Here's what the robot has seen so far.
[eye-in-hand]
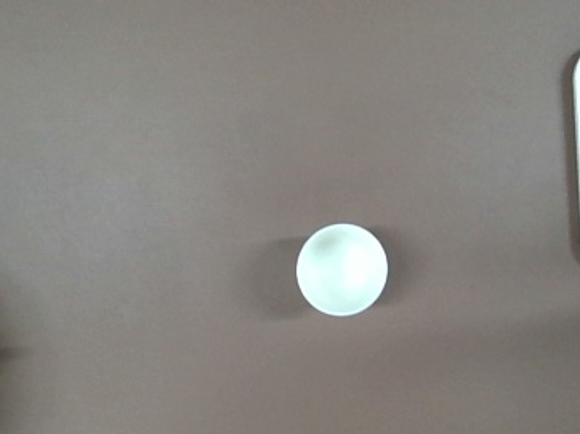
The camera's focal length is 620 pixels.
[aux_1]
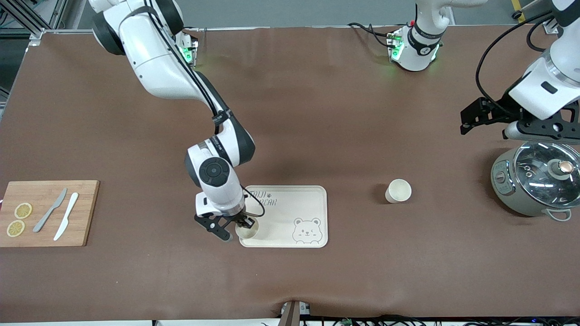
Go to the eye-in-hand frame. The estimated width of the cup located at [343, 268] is 0.080 meters.
